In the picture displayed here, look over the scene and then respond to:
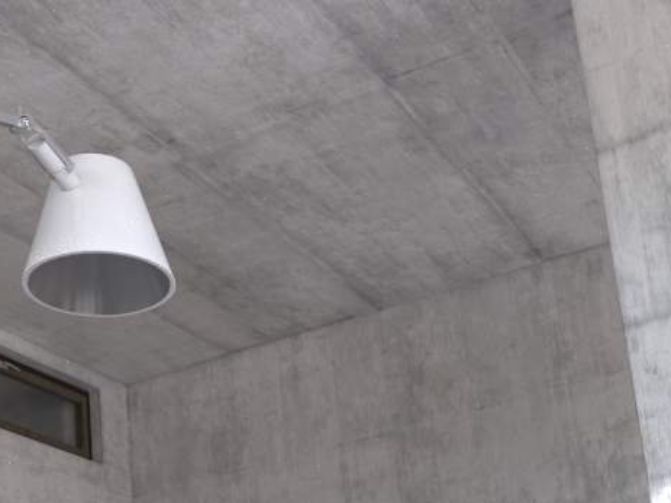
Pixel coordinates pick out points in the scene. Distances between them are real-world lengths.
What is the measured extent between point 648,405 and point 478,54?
8.95 ft

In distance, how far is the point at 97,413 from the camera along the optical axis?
9804mm

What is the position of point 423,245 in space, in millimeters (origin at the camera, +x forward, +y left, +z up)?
(8503, -577, 36)

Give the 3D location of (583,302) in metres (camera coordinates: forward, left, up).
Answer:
(8.56, -1.66, -0.32)

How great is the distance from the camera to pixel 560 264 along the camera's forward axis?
8.76 meters

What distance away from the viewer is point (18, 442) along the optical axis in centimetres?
888

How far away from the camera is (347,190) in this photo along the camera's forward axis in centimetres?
783

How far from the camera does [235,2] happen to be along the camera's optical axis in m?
6.30

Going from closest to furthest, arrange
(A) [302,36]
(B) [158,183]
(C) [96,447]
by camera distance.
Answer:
(A) [302,36] → (B) [158,183] → (C) [96,447]

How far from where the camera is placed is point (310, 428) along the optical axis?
9233 mm

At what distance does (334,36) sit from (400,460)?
10.9 ft

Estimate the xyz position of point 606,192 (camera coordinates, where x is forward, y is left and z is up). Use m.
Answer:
(4.92, -1.03, 0.23)

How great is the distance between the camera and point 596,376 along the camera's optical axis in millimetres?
8305

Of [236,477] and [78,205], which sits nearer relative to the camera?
[78,205]

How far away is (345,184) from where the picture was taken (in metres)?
7.77

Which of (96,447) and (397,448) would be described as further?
(96,447)

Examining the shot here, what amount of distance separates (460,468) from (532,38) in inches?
123

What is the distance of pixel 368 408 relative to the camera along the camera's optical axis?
9.06 m

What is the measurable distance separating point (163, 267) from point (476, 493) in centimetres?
490

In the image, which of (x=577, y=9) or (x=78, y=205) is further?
(x=577, y=9)

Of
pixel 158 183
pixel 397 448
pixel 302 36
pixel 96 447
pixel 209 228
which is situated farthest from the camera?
pixel 96 447

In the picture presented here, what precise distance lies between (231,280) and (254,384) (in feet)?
3.83

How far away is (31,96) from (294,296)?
2701 mm
